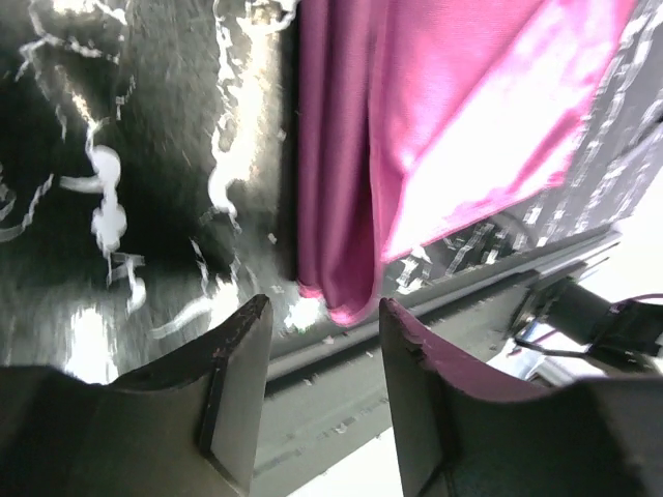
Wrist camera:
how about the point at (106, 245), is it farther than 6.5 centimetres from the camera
yes
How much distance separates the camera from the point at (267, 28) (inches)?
Its depth is about 4.3 inches.
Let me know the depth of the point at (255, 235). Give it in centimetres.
Roughly 14.5 centimetres.
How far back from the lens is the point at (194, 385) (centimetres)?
Depth: 6.6 centimetres.
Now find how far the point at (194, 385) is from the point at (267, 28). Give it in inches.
Best guess: 3.7 inches.
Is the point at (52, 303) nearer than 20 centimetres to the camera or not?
yes
